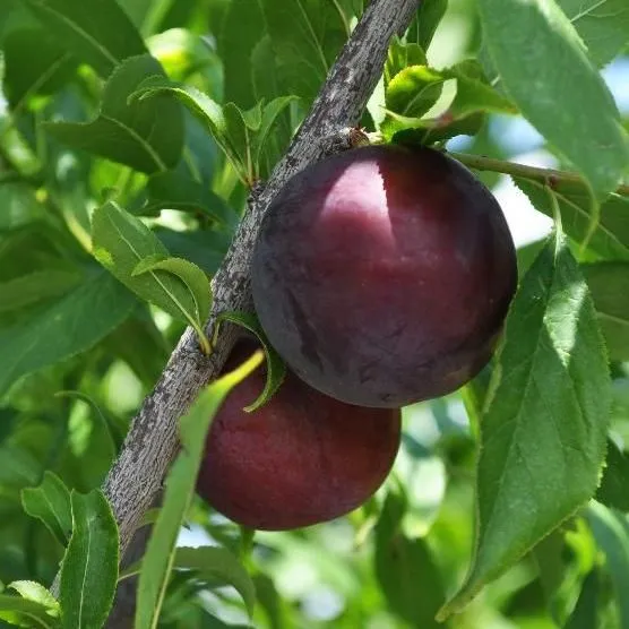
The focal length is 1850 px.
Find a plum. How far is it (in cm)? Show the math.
Location: (385, 275)
Endpoints: (276, 347), (496, 200)
Span in pixels = √((496 - 276)² + (347 - 200)²) = 265 px
Physical span ≈ 5.6 cm
Depth = focal length · physical span / span in pixels = 1850 · 5.6 / 265 = 39.1 cm
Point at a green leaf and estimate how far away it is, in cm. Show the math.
Location: (539, 418)
Endpoints: (461, 608), (562, 238)
Span in pixels = √((562 - 461)² + (608 - 238)²) = 384 px
Physical span ≈ 8.2 cm
Depth = focal length · physical span / span in pixels = 1850 · 8.2 / 384 = 39.5 cm
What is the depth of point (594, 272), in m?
0.483
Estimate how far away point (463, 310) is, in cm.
39.5
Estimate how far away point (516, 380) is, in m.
0.399
